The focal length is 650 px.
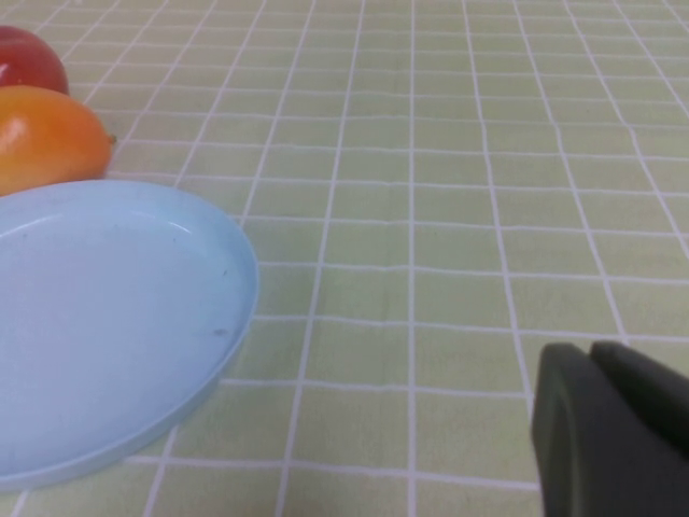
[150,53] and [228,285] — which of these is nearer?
[228,285]

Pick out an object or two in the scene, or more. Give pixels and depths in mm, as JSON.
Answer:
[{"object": "blue plate", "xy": [108, 323], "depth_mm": 316}]

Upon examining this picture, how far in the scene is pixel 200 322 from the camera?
0.317 metres

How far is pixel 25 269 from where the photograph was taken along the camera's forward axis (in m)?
0.341

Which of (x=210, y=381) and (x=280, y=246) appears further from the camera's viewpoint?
(x=280, y=246)

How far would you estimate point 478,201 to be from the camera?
0.402 metres

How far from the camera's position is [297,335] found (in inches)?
12.46

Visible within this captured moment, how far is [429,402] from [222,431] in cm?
8.9

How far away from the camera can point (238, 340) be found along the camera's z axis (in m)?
0.296

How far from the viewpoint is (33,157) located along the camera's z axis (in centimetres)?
35.8

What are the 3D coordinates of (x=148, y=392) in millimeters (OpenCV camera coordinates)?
(-85, 53, 287)

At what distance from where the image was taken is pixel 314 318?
325 mm

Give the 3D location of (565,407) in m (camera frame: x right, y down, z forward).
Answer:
(0.034, 0.021, 0.101)

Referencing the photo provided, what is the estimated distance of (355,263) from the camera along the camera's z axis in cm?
35.8

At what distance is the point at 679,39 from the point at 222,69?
409 millimetres

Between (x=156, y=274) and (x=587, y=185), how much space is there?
26.8 cm

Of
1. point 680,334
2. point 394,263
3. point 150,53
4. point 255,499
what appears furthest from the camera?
point 150,53

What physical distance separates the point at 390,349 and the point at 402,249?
0.077m
